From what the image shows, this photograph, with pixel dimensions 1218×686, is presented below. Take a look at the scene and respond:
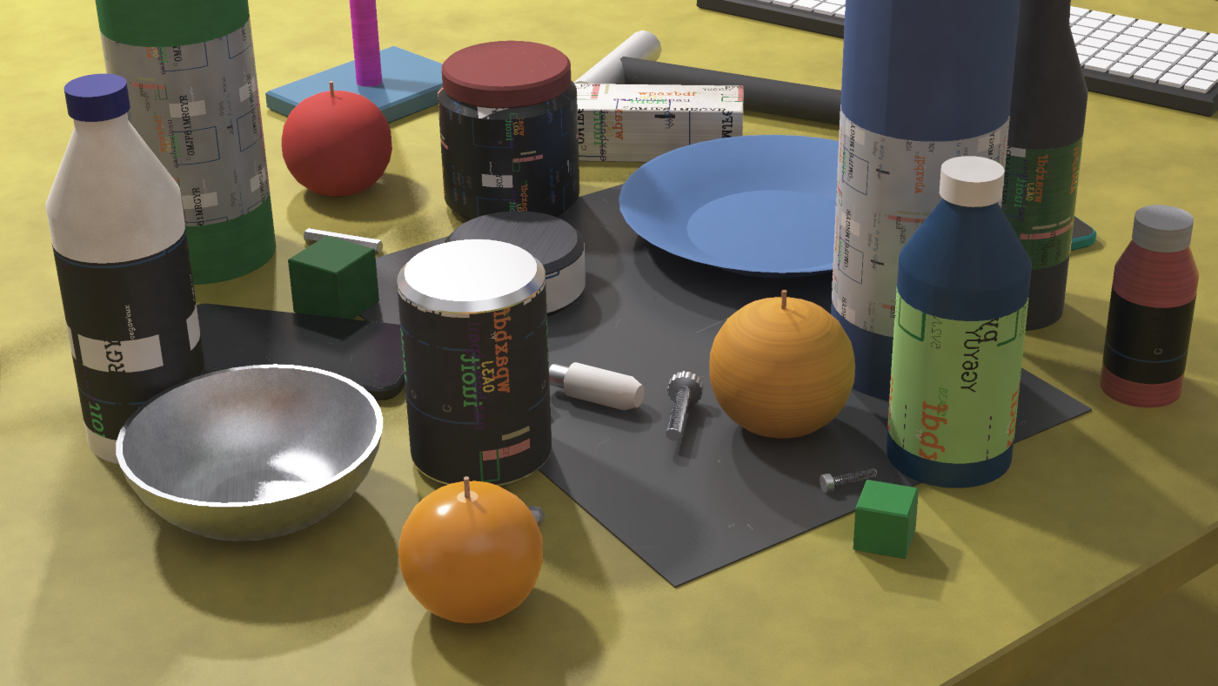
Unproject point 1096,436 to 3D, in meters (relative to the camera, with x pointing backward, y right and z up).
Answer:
(-1.025, 0.258, -0.050)

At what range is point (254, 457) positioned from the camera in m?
1.011

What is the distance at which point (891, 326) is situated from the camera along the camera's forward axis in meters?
1.035

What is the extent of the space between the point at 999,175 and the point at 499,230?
1.154 feet

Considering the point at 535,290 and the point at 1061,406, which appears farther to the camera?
the point at 1061,406

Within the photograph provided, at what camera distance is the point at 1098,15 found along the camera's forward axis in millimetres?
1523

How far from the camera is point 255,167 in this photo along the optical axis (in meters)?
1.182

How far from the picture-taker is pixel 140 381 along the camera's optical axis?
992 millimetres

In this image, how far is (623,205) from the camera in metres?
1.219

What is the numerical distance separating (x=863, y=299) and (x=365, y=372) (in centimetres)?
27.8

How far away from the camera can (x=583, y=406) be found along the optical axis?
3.471 ft

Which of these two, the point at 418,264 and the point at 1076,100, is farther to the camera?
the point at 1076,100

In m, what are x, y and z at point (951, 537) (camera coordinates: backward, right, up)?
(-0.948, 0.168, -0.095)

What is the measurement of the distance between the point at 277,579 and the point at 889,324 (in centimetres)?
35.0

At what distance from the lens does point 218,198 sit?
116.8cm

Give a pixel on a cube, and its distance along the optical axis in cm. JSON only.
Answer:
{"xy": [334, 279], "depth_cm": 112.3}

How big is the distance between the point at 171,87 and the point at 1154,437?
0.587 m

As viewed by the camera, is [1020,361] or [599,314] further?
[599,314]
